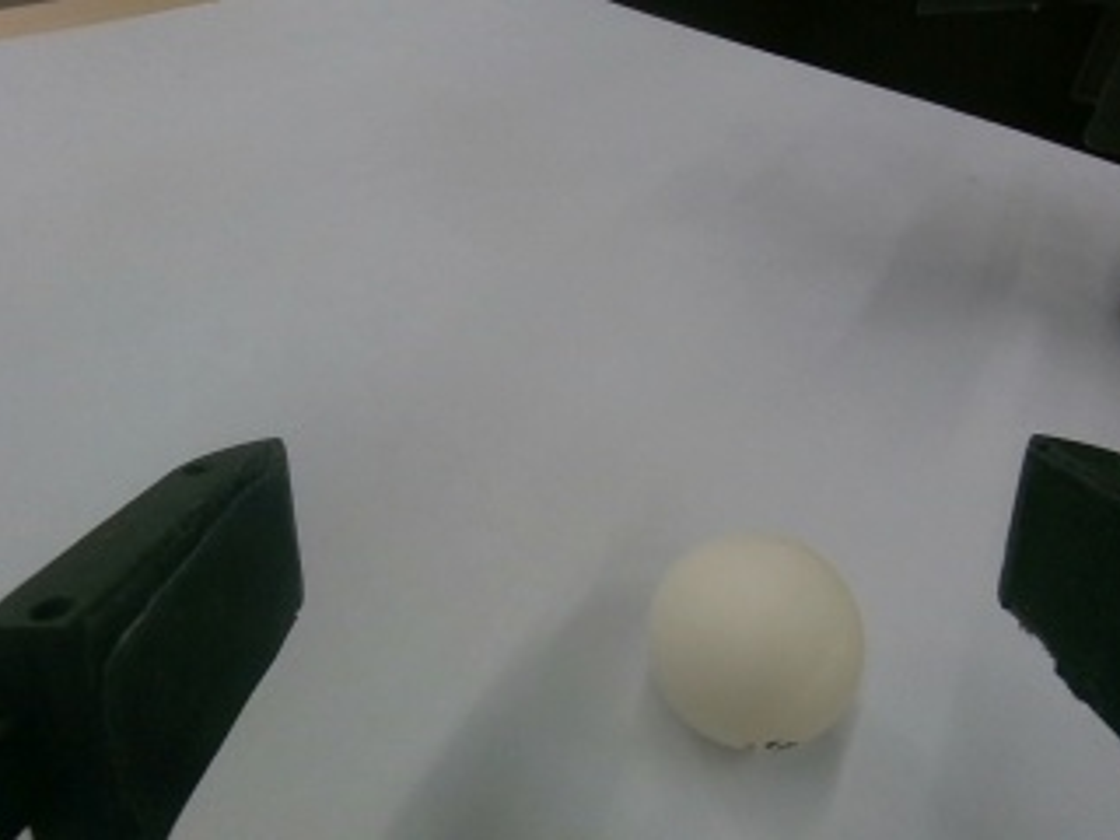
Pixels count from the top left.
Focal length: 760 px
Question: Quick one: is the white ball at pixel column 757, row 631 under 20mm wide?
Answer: nope

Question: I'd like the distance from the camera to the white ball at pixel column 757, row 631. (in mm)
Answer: roughly 131mm

